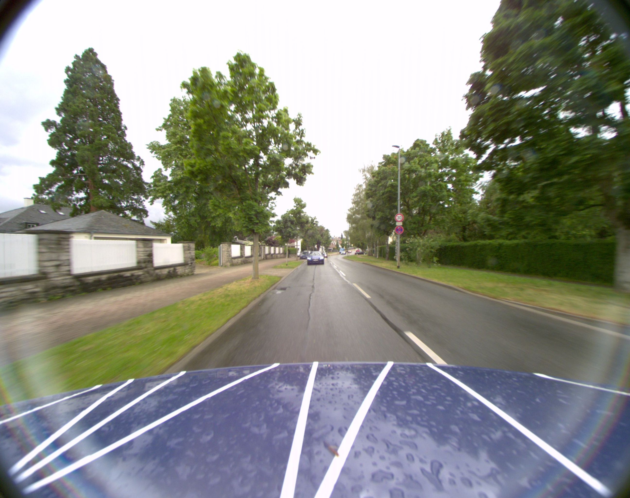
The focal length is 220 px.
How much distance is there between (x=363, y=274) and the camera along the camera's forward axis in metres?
14.8

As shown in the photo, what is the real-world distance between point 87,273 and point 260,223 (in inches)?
234

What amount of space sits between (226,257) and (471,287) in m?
16.4

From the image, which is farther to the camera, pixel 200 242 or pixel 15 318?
pixel 200 242

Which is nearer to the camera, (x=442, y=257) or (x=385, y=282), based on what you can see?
(x=385, y=282)

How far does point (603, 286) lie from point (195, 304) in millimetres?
17609

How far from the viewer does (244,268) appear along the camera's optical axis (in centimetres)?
1805

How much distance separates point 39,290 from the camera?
581 centimetres

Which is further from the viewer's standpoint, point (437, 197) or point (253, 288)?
point (437, 197)

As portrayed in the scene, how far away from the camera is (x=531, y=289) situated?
869 cm

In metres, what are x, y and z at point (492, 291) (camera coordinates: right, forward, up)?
(6.44, 8.09, -1.47)

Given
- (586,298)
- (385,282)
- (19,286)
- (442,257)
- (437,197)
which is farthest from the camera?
(442,257)

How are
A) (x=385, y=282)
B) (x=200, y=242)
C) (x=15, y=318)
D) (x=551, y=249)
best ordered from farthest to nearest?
(x=200, y=242)
(x=551, y=249)
(x=385, y=282)
(x=15, y=318)

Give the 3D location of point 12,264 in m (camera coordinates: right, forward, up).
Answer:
(-7.56, 5.51, -0.33)

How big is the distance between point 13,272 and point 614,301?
1646cm

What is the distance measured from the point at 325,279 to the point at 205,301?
23.2ft

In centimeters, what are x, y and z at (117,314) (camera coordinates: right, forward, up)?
(-480, 534, -152)

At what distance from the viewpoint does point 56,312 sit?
17.9 feet

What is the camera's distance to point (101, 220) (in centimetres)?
1592

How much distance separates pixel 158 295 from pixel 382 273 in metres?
12.2

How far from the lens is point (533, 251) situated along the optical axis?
13.9 m

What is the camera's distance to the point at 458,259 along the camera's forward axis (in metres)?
21.5

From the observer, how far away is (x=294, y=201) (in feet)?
102
